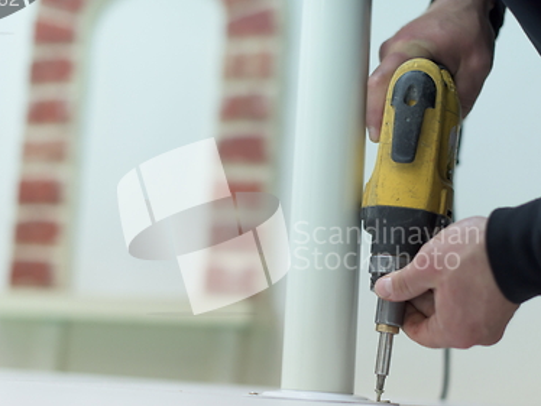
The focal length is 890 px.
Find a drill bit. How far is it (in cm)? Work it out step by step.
Position in the image: (382, 361)
Edges: (378, 402), (386, 333)
Size in pixels = sqrt((386 - 378)^2 + (402 - 333)^2) = 69 px
Real size ≈ 6.1 cm
Depth = focal length * real size / size in pixels = 890 * 6.1 / 69 = 78.7 cm
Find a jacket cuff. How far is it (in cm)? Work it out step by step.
Position in the image: (520, 253)
Edges: (509, 208), (528, 298)
Size in pixels = sqrt((528 - 509)^2 + (298 - 208)^2) = 92 px
Real size ≈ 6.7 cm
Depth = focal length * real size / size in pixels = 890 * 6.7 / 92 = 64.8 cm
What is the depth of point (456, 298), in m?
0.717
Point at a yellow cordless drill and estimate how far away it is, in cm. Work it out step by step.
Position in the image: (408, 184)
Edges: (376, 398), (431, 62)
Size in pixels = sqrt((431 - 376)^2 + (398 - 62)^2) = 340 px
Real size ≈ 30.1 cm
Depth = focal length * real size / size in pixels = 890 * 30.1 / 340 = 78.8 cm
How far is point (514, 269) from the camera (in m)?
0.652
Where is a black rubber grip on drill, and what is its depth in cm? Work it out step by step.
Position in the image: (410, 113)
Edges: (399, 162), (418, 71)
Size in pixels = sqrt((418 - 399)^2 + (162 - 71)^2) = 93 px
Real size ≈ 8.2 cm
Depth = focal length * real size / size in pixels = 890 * 8.2 / 93 = 78.5 cm
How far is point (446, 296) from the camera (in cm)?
72.3
